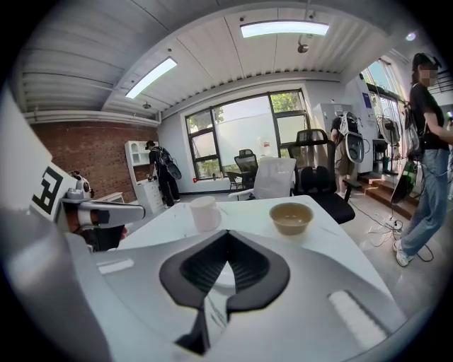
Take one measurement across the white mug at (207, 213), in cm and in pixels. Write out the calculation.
True size: about 8.1 cm
Edge pixels: (193, 218), (218, 210)
Size in the image = sqrt((218 - 193)^2 + (218 - 210)^2) = 26 px
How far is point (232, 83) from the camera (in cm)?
218.6
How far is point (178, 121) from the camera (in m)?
2.92
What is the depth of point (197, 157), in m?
3.32
